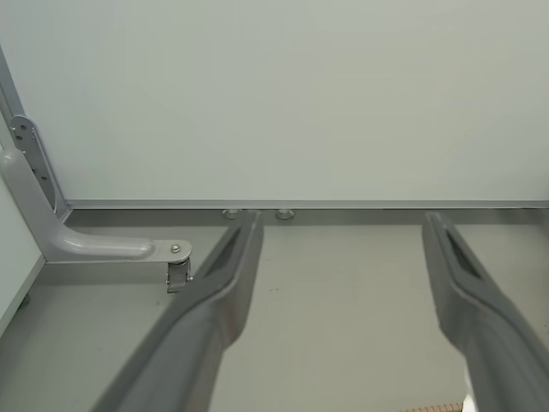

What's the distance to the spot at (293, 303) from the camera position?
Roughly 63.1 cm.

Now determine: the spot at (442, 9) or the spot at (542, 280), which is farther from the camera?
That would be the spot at (542, 280).

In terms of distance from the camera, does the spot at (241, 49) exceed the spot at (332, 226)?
No.

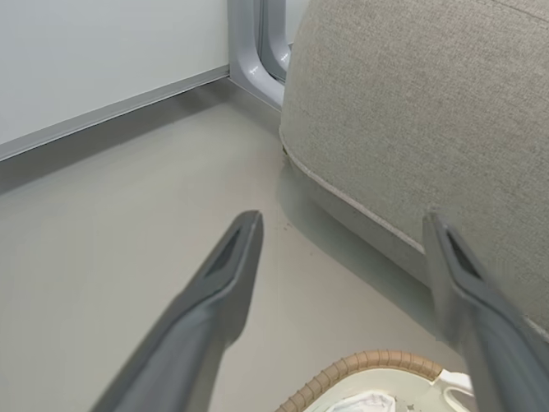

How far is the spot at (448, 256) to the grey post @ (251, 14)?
Best guess: 56.0 cm.

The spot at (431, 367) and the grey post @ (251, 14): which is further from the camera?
The farther one is the grey post @ (251, 14).

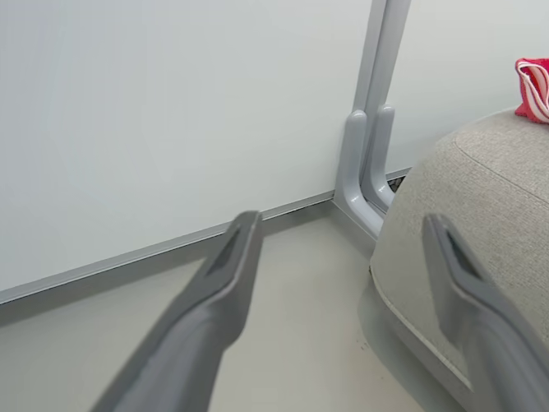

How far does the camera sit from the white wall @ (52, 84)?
The camera is 40.5 cm from the white wall @ (52, 84).

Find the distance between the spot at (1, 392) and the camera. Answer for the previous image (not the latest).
I'd estimate 34.7 cm.

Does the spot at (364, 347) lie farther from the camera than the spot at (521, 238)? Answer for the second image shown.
Yes.

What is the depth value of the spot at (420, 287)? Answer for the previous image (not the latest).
Estimated at 44.0 cm.

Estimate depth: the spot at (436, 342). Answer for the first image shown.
Looks like 56.2 cm.

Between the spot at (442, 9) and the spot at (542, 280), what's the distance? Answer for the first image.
I'd say 48.5 cm.

